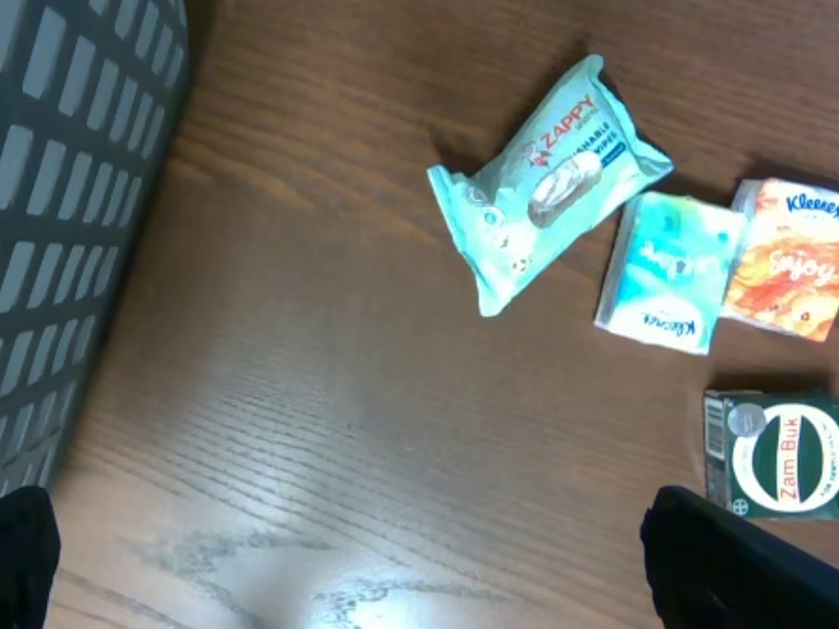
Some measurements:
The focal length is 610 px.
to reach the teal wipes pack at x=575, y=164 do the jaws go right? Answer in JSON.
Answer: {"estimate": true}
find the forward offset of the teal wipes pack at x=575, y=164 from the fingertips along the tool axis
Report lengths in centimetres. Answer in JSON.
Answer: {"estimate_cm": 22.5}
